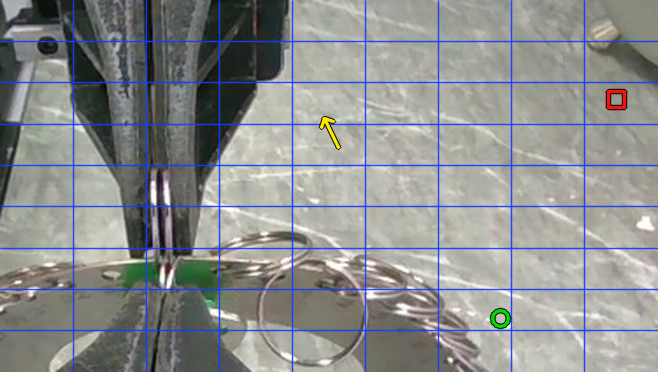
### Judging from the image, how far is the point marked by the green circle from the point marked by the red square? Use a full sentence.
In the real scene, the point marked by the green circle and the point marked by the red square are separated by 9.1 in, point to point.

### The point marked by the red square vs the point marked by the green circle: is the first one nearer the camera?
No

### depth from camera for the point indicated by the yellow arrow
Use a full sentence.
In this image, the depth of the point indicated by the yellow arrow is roughly 22.7 in.

